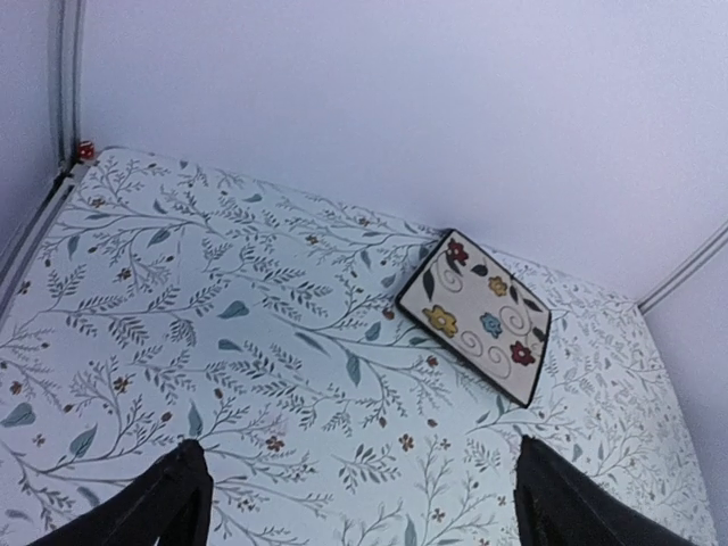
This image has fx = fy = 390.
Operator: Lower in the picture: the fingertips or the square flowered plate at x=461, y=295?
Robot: the fingertips
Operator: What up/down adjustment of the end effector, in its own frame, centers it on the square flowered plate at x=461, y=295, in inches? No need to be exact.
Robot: down 6
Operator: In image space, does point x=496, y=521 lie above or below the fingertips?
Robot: below
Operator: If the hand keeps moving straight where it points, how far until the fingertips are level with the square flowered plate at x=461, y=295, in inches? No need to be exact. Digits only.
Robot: 15
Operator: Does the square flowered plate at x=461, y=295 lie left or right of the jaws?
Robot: right
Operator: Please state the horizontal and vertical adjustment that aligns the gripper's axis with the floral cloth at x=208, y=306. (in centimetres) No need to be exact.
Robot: left 15 / down 10
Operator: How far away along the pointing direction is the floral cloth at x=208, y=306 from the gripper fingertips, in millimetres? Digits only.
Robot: 241
